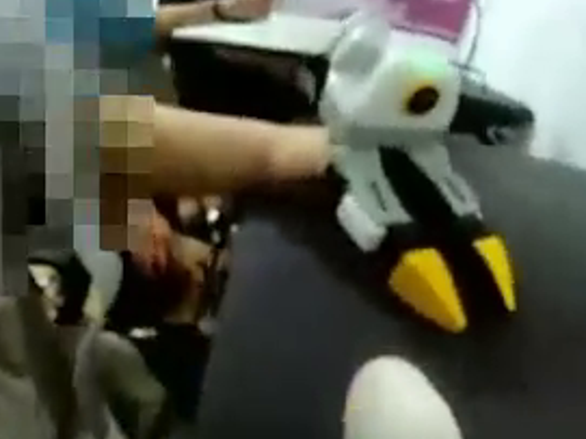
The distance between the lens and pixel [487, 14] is 1.72 metres.
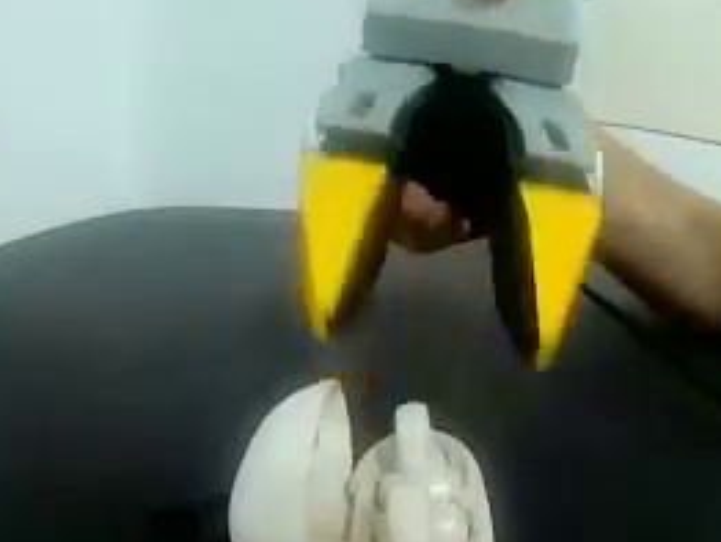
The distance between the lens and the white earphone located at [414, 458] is 0.09 metres.
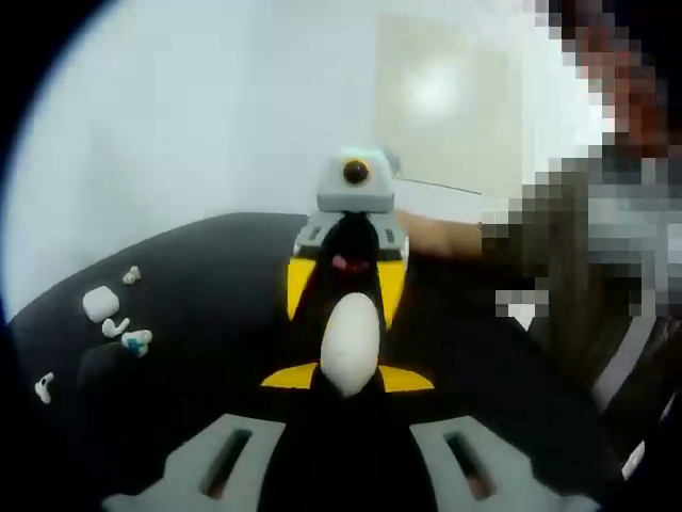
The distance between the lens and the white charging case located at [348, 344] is 0.10 metres.
